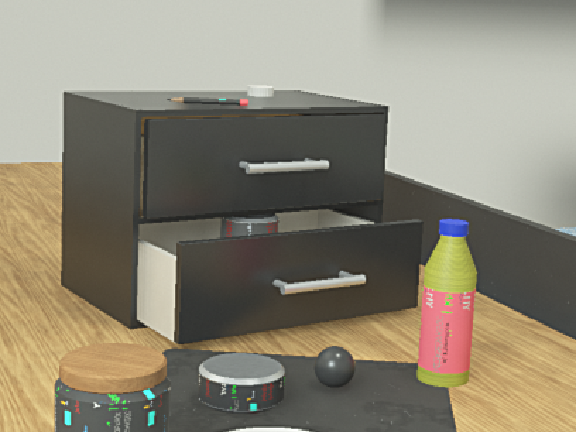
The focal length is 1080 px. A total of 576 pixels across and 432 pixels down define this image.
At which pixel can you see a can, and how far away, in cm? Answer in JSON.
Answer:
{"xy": [240, 383], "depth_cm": 103.5}

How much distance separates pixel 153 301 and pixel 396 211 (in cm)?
66.4

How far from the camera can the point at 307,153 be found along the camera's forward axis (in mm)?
1365

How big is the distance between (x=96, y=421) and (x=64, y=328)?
1.589 feet

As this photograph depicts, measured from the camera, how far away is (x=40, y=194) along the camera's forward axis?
2.105 metres

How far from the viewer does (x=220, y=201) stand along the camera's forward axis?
51.54 inches

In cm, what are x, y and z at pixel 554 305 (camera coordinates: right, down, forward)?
(35.4, 11.9, 142.2)

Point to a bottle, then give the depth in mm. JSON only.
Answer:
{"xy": [448, 309], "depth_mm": 1122}

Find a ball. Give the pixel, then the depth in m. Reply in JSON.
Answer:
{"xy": [335, 366], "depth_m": 1.102}

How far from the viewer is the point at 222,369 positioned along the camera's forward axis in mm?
1063

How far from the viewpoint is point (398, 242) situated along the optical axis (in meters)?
1.360

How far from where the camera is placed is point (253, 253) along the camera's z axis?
1.243 metres

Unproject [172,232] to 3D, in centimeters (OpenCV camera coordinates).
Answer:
(-15.2, 2.1, 143.4)

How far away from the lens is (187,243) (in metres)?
1.193

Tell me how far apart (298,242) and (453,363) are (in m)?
0.248

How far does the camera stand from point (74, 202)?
1.409 m
